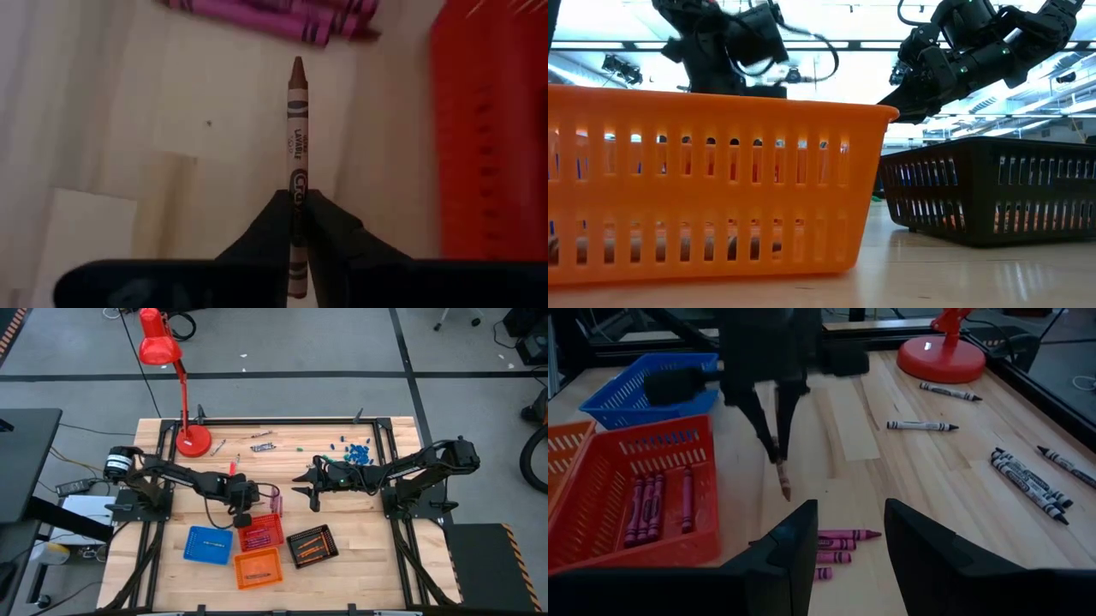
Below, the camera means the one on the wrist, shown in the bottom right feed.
The red basket at pixel (599, 493) left of the gripper? yep
Forward gap along the approach axis between gripper tips and the red basket at pixel (599, 493)? Answer in centimeters. No need to be exact. 12 cm
